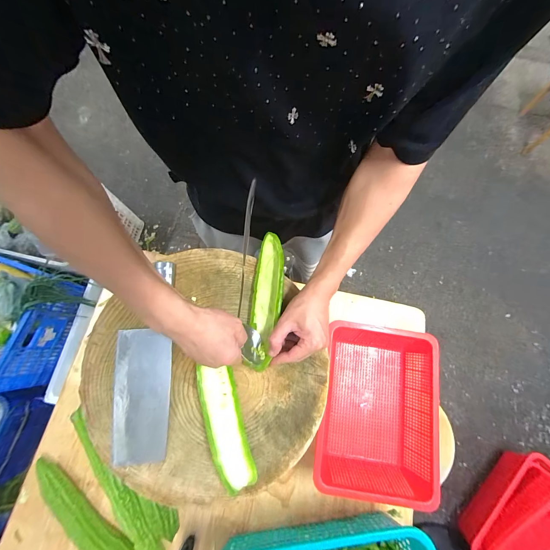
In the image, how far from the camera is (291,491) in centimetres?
50.9

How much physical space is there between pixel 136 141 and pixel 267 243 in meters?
1.74

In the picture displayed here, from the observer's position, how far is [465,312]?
1378 millimetres

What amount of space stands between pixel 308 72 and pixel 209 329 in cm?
29.4

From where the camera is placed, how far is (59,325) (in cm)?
115.8

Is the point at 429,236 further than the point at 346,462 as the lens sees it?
Yes

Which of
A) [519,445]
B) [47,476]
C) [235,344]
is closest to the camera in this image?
[235,344]

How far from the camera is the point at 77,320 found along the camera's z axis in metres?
1.16

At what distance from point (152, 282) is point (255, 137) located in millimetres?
217

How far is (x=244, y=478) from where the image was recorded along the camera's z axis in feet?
1.19

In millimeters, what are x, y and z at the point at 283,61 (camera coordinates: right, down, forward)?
(8, -188, 224)

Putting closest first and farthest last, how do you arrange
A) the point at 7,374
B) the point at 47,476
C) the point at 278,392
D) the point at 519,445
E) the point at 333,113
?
the point at 333,113 → the point at 278,392 → the point at 47,476 → the point at 7,374 → the point at 519,445

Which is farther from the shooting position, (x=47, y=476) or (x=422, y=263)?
(x=422, y=263)

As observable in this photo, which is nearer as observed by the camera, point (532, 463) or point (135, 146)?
point (532, 463)

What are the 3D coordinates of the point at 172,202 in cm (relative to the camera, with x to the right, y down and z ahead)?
(-64.2, -45.8, 160.9)

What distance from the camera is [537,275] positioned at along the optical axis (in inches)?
56.34

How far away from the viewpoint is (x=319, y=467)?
1.471 feet

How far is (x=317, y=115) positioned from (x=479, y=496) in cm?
160.2

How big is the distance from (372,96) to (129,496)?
73.5cm

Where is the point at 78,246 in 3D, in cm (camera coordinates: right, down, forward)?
(-17.9, -2.6, 23.3)

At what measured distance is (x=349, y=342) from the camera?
0.58 m

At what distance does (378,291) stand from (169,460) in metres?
1.25

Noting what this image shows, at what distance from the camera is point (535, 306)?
1.39 meters
